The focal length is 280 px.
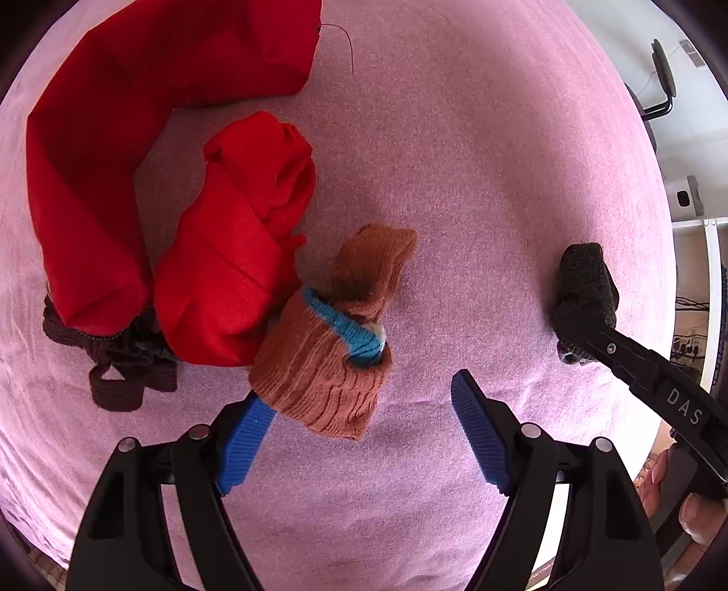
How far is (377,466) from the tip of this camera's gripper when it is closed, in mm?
52

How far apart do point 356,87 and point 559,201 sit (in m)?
0.152

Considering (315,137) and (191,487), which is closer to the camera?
(191,487)

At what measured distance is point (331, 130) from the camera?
0.397 feet

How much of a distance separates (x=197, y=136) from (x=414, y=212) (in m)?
0.122

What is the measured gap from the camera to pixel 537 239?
147 millimetres

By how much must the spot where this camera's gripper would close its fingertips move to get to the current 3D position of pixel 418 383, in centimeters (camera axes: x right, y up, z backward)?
(2.7, -0.4, -0.3)

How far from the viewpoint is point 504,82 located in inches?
5.61

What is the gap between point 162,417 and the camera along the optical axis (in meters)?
0.109

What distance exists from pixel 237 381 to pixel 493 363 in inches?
5.22

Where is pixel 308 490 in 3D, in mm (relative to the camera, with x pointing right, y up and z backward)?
(-30, -101, -125)

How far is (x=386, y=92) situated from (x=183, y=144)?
11.5 centimetres

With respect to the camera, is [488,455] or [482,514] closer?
[488,455]

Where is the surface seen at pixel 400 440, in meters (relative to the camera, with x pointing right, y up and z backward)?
(0.018, -0.071, -0.133)

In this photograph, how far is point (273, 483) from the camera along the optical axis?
0.121 meters

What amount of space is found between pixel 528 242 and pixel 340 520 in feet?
0.654

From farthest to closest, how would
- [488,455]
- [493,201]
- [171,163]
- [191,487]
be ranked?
[493,201], [171,163], [488,455], [191,487]

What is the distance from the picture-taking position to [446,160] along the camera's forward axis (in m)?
0.133

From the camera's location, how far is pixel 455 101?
0.134 metres

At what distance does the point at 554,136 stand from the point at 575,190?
0.047 metres

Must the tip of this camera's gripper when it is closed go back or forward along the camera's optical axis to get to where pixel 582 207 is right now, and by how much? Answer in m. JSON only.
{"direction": "forward", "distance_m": 0.027}

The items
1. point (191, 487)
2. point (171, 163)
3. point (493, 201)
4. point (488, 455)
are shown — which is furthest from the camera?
point (493, 201)

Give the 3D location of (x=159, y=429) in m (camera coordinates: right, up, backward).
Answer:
(-0.109, -0.067, -0.108)

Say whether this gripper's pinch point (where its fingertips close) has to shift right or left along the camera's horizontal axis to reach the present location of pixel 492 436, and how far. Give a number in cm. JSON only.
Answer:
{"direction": "right", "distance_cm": 3.7}

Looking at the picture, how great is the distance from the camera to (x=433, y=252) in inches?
5.24

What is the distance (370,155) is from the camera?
0.126 metres

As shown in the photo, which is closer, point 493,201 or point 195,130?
point 195,130
